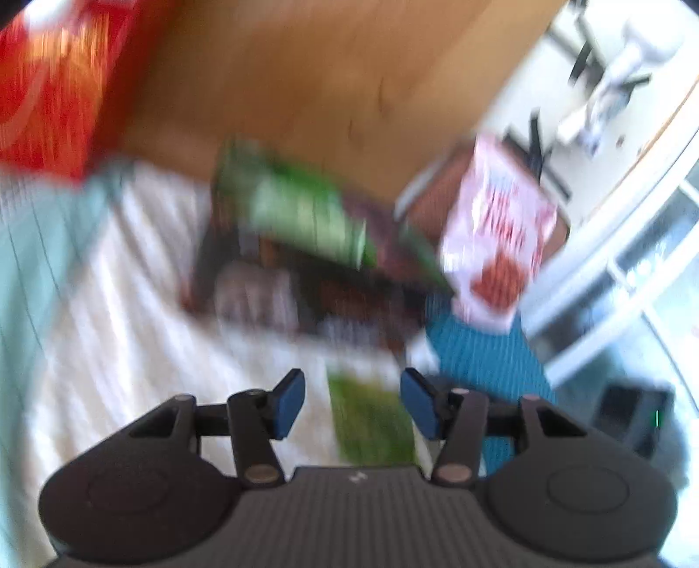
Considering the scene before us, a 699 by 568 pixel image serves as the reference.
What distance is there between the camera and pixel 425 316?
26.0 cm

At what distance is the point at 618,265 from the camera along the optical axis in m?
0.52

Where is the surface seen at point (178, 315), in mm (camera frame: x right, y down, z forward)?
(-111, 9, 182)

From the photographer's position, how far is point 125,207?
0.685ft

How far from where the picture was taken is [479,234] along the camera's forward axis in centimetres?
37.5

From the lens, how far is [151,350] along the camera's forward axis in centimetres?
15.6

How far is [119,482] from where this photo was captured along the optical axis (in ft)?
0.15

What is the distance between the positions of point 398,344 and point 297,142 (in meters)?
0.24

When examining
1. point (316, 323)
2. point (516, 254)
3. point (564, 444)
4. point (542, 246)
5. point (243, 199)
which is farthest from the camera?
point (542, 246)

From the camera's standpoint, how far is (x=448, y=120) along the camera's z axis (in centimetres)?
32.9

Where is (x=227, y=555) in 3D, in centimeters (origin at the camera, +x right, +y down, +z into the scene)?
(-2.0, 4.0, 3.6)

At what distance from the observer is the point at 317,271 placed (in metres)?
0.19

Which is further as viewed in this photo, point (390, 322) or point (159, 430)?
point (390, 322)

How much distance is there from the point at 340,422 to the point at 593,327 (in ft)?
1.98

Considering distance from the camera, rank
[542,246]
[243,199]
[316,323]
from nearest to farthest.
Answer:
1. [243,199]
2. [316,323]
3. [542,246]

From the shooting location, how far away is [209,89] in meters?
0.25

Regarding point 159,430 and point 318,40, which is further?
point 318,40

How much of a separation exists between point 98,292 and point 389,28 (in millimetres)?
337

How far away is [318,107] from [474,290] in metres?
0.29

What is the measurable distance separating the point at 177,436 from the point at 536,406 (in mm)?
100

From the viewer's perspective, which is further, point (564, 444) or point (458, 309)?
point (458, 309)

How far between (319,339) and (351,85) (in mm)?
257

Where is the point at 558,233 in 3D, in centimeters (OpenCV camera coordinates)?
(39.3, -13.2, 54.0)
